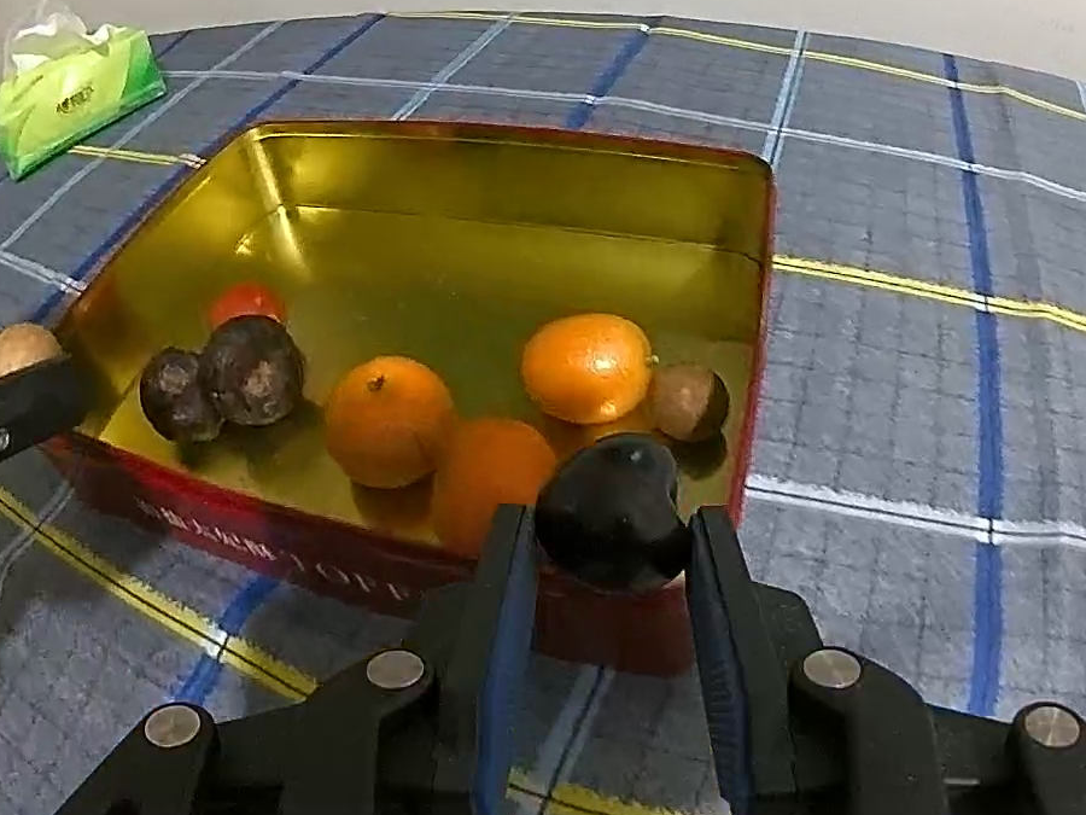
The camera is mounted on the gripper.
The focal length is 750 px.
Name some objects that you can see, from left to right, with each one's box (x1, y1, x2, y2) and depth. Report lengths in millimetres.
1. red tomato: [206, 283, 286, 330]; 251 mm
2. orange fruit: [325, 356, 456, 489]; 207 mm
3. orange fruit: [430, 418, 557, 558]; 186 mm
4. orange fruit: [521, 314, 652, 425]; 221 mm

